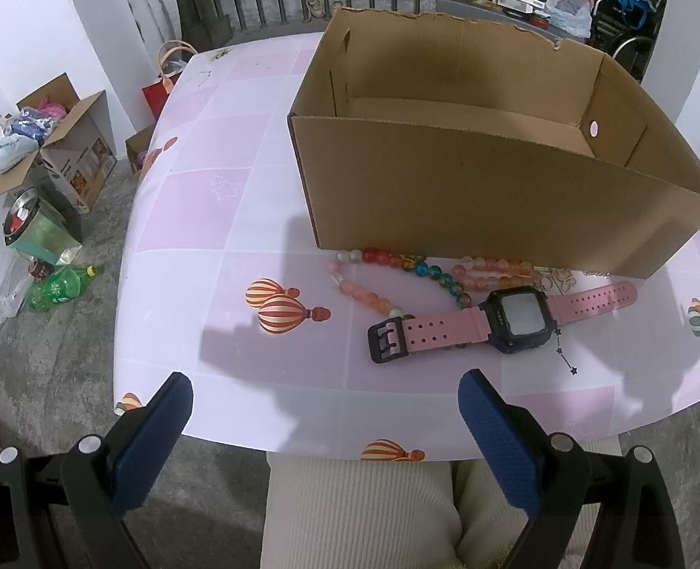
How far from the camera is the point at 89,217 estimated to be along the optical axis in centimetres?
90.1

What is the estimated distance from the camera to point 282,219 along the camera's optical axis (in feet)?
0.825

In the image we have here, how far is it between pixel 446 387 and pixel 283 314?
0.112 metres

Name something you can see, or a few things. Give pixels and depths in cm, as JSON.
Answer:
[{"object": "table", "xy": [194, 220], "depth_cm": 25.7}, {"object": "cardboard box", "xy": [487, 193], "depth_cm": 17.0}, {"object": "pink watch", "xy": [498, 324], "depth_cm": 18.6}]

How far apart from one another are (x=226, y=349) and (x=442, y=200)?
161 mm

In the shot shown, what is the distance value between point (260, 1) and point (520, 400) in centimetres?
241.5

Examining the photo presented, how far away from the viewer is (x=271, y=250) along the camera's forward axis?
238 mm

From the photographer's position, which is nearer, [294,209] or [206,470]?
[294,209]

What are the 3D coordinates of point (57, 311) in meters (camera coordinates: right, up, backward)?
(-0.885, -0.082, -0.723)

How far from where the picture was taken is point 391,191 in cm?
17.9

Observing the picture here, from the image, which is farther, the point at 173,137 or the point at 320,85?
the point at 173,137

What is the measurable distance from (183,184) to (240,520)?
1.999 feet

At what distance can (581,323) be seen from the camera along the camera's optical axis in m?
0.200

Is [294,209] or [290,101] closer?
[294,209]

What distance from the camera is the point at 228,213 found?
10.17 inches

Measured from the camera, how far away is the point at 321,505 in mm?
186

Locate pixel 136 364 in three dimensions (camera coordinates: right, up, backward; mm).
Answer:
(-152, -58, -198)

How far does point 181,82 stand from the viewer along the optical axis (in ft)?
1.367
